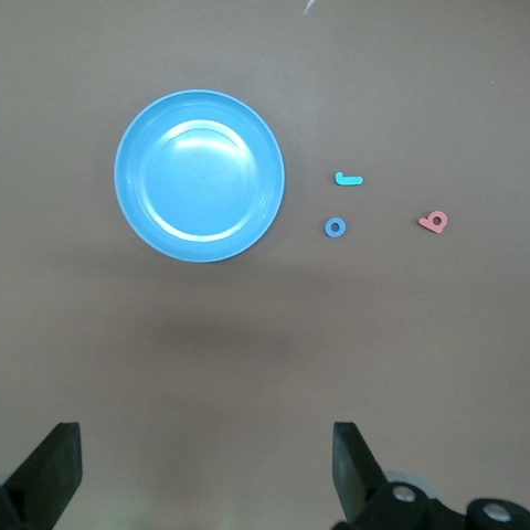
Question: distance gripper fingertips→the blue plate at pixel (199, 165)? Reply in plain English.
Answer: 0.40 m in a straight line.

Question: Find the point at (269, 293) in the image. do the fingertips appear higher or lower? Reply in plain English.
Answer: The fingertips are lower in the image.

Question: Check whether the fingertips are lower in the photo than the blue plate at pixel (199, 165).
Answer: Yes.

